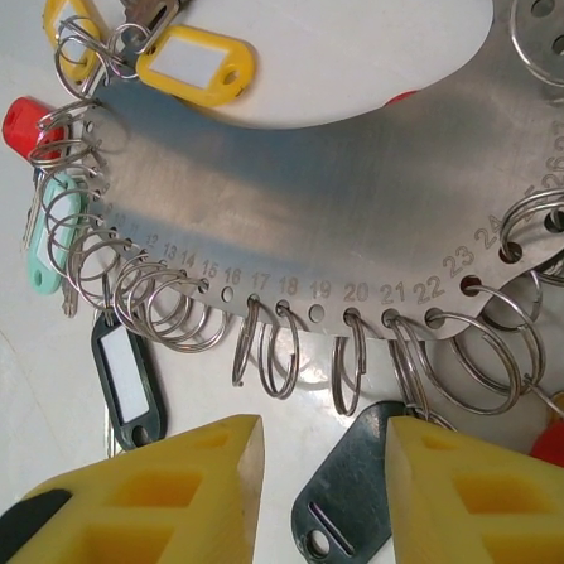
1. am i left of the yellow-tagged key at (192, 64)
No
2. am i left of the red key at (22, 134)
No
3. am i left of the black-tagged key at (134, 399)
No
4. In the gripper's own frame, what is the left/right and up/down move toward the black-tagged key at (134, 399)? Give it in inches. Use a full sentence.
The alignment correction needed for the black-tagged key at (134, 399) in the tool frame is 2.4 inches to the left and 1.5 inches down.
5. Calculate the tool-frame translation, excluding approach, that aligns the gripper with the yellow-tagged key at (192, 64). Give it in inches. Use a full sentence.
The sideways and vertical offset from the gripper's axis to the yellow-tagged key at (192, 64) is 1.6 inches to the left and 2.3 inches up.
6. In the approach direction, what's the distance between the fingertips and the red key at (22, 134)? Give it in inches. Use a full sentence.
Only counting the approach direction, the red key at (22, 134) is forward of the fingertip plane by 5.4 inches.
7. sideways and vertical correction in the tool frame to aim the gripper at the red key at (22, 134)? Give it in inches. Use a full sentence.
Aligning the claw with the red key at (22, 134) in the gripper's own frame takes 5.0 inches to the left and 1.1 inches up.
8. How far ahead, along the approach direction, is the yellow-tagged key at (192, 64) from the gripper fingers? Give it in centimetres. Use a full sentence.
Along the tool axis, the yellow-tagged key at (192, 64) sits beyond the tool tip by 9.6 centimetres.
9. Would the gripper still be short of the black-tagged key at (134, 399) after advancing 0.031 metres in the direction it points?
Yes
